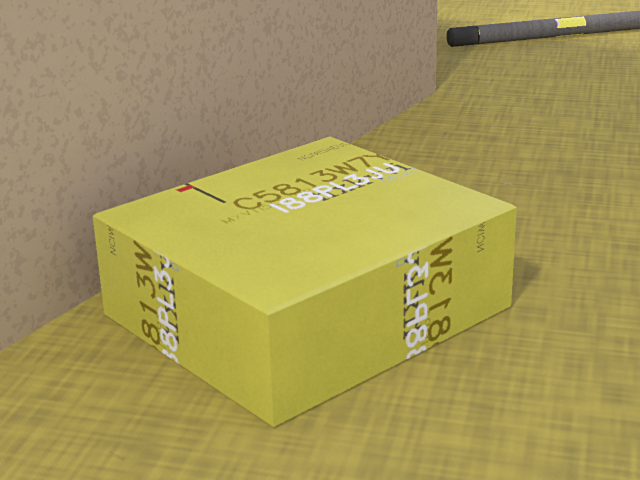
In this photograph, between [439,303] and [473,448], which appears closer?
[473,448]

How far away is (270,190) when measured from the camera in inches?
11.94

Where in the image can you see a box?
[304,271]

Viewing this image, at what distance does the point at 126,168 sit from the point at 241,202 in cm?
4.0

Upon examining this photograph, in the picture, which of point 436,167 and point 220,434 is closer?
point 220,434

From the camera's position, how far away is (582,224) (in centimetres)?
35.1

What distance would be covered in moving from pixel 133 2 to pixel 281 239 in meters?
0.080

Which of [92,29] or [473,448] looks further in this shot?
[92,29]

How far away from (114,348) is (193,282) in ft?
0.130

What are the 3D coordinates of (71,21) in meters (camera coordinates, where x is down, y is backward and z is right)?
(-0.055, -0.286, -0.062)

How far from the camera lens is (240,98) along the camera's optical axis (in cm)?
35.5

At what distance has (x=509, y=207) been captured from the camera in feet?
0.952

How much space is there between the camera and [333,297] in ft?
0.839

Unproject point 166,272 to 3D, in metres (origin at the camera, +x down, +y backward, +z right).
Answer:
(0.008, -0.272, -0.037)

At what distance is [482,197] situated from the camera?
0.970ft

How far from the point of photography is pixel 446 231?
278mm

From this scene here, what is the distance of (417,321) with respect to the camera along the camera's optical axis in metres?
0.279

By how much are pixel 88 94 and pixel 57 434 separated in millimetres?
91
